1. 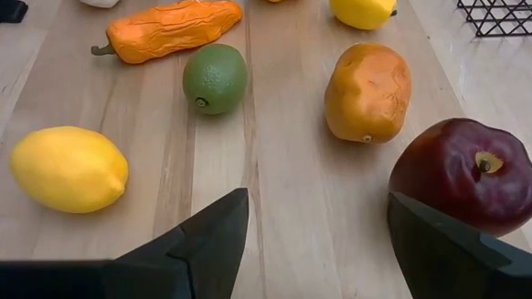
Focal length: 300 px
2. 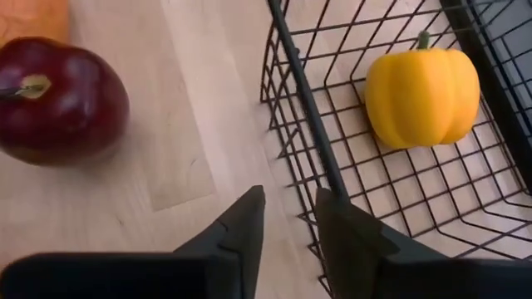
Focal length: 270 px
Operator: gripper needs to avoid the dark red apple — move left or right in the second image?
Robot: Right
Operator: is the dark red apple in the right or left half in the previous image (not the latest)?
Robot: Right
